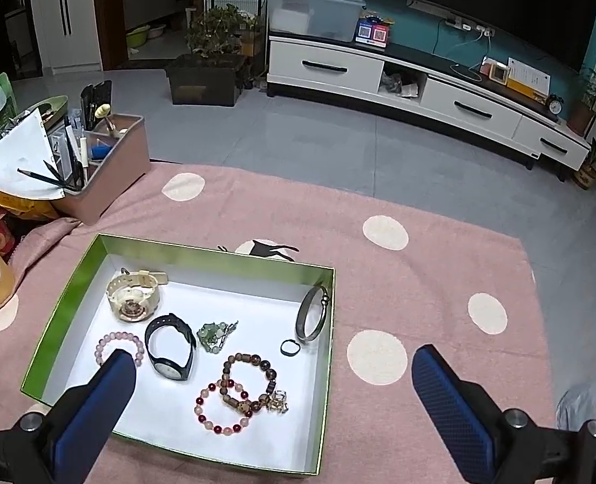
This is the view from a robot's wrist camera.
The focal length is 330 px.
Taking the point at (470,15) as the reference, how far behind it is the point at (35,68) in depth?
roughly 0.81 m
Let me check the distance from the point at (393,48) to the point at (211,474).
roughly 1.93 m
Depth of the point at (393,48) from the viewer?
roughly 1.55 m
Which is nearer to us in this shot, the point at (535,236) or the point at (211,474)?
the point at (211,474)
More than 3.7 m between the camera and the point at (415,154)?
nope
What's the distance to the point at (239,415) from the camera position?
roughly 0.29 m
